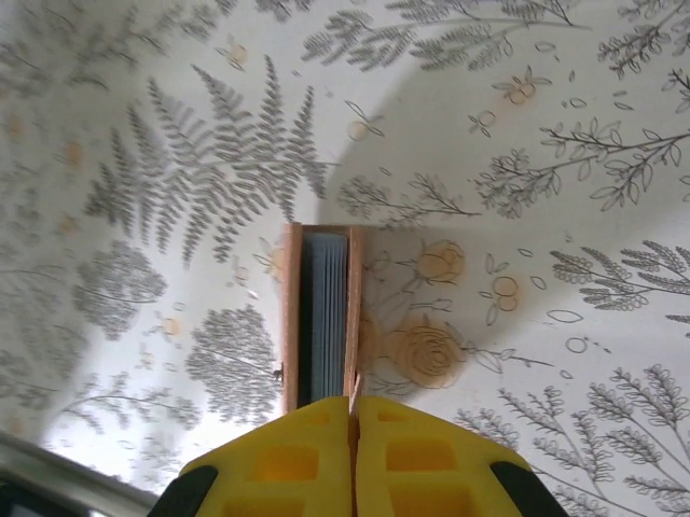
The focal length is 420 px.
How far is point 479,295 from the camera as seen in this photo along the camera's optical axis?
16.5 cm

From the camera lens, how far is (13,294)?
0.279 meters

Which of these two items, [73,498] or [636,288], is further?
[73,498]

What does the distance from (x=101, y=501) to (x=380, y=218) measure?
9.90 inches

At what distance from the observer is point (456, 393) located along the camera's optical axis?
170 millimetres

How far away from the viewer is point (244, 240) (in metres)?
0.205

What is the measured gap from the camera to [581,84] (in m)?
0.146

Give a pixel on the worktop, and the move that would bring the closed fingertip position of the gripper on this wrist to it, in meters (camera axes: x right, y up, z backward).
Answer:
[562,162], offset (0.076, 0.070, -0.057)

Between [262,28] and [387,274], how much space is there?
5.01 inches

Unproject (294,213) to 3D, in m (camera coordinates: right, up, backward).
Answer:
(-0.024, 0.020, -0.193)

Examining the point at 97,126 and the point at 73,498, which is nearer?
the point at 97,126

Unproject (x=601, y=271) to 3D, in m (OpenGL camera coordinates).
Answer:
(0.090, -0.005, -0.148)

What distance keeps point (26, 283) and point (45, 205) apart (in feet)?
0.184

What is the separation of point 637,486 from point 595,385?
1.49 inches

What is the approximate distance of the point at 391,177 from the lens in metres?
0.175

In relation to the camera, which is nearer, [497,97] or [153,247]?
[497,97]

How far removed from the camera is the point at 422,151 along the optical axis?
0.556 ft

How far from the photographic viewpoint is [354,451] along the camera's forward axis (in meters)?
0.067

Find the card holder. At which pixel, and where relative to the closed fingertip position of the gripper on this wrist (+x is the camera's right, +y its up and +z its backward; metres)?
(322,323), offset (-0.012, 0.008, -0.088)
